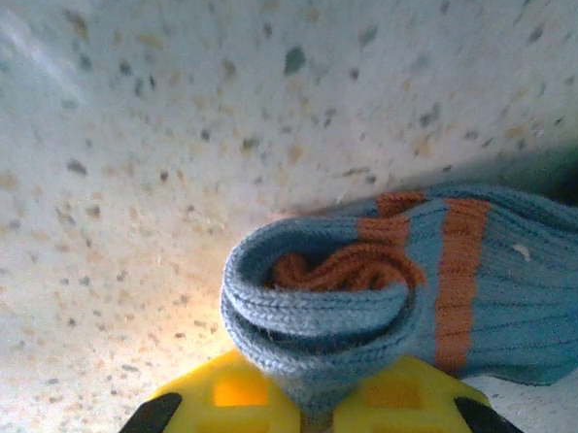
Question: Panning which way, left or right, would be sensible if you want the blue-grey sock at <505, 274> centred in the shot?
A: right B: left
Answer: A

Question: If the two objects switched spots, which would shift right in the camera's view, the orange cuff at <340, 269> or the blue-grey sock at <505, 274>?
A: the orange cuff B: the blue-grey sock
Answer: A

